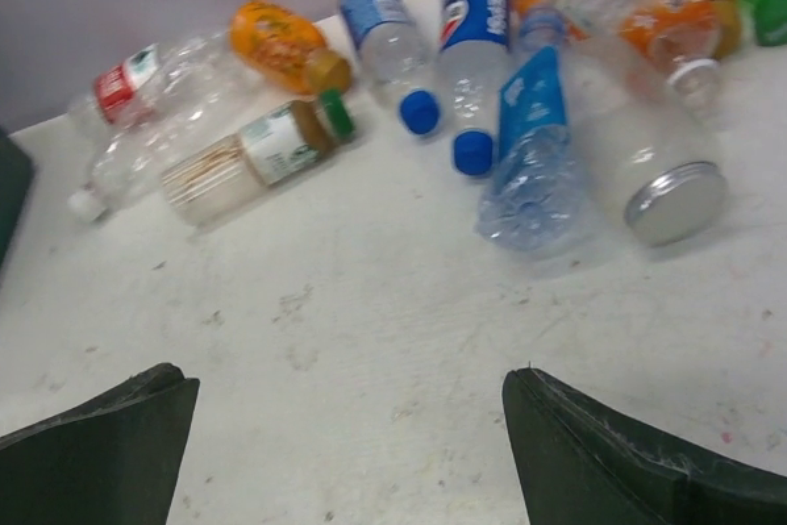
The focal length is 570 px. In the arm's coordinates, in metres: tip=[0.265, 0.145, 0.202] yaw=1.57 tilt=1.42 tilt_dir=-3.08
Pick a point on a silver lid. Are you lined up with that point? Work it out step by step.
Silver lid: at (673, 203)
Going straight down, the gripper lands at: (490, 514)
Gap right in the image ~ 0.125 m
Gap up in the image ~ 0.147 m
Image right, in the arm's axes = (cos(yaw), sin(yaw)) = (cos(1.57), sin(1.57)) = (0.001, 1.000)
Image up, in the arm's axes = (-sin(yaw), cos(yaw)) = (-1.000, 0.001)
Move = gap right * image right + gap up * image up = 0.125 * (0.001, 1.000) + 0.147 * (-1.000, 0.001) = (-0.147, 0.125) m
Goal = tip + move = (0.265, 0.145) + (-0.147, 0.125) = (0.118, 0.270) m
Distance to move = sqrt((-0.147)**2 + 0.125**2) = 0.193 m
Lined up (within 0.02 m)? 0.193 >= 0.02, so no
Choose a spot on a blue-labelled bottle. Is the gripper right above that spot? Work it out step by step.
Blue-labelled bottle: at (534, 150)
Going straight down, the gripper lands at: (490, 514)
Gap right in the image ~ 0.060 m
Gap up in the image ~ 0.192 m
Image right, in the arm's axes = (cos(yaw), sin(yaw)) = (cos(1.57), sin(1.57)) = (0.001, 1.000)
Image up, in the arm's axes = (-sin(yaw), cos(yaw)) = (-1.000, 0.001)
Move = gap right * image right + gap up * image up = 0.060 * (0.001, 1.000) + 0.192 * (-1.000, 0.001) = (-0.192, 0.060) m
Goal = tip + move = (0.265, 0.145) + (-0.192, 0.060) = (0.073, 0.205) m
Distance to move = sqrt((-0.192)**2 + 0.060**2) = 0.201 m
Lined up (within 0.02 m)? 0.201 >= 0.02, so no
